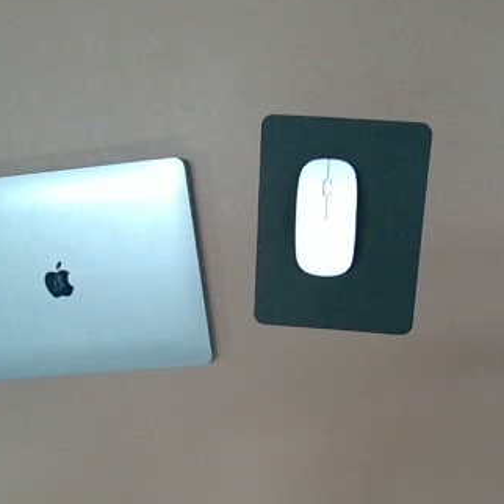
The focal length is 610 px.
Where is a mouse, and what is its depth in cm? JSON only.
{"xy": [327, 180], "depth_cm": 58.0}
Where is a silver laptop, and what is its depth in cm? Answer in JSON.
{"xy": [63, 273], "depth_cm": 62.7}
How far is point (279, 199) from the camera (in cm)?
60.3
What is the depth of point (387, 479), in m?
0.672
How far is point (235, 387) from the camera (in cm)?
65.5
